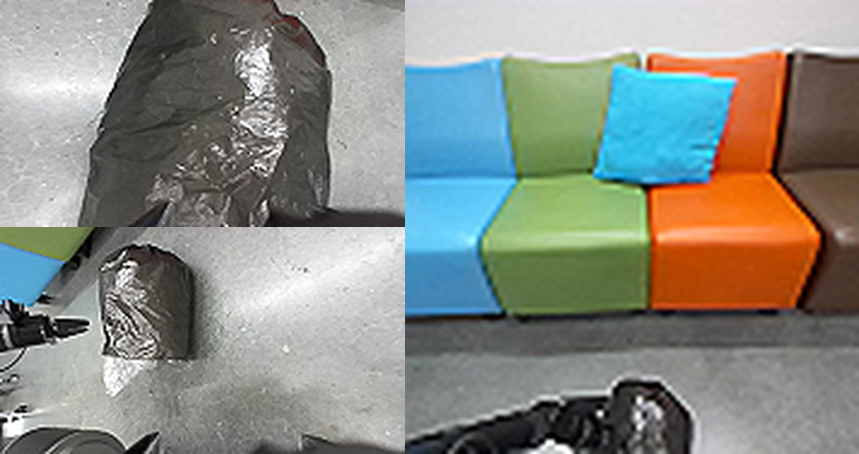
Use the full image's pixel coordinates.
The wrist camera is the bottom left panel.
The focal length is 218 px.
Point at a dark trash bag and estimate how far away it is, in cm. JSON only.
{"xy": [145, 305], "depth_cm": 52.2}
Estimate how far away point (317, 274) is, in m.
0.466
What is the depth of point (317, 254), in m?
0.469
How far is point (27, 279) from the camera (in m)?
1.129
